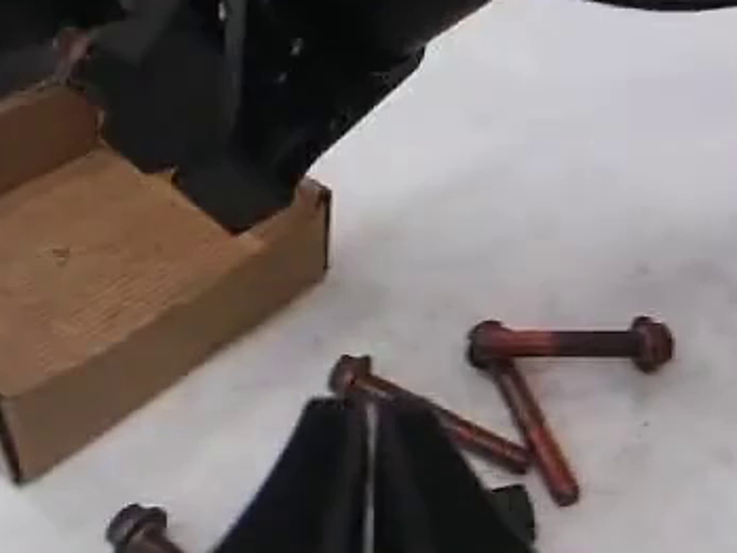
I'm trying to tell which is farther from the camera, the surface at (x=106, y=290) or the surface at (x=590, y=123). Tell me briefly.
The surface at (x=590, y=123) is deeper.
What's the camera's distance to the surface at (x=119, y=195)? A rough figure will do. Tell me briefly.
Around 465 millimetres.
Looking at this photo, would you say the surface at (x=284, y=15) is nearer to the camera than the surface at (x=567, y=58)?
yes
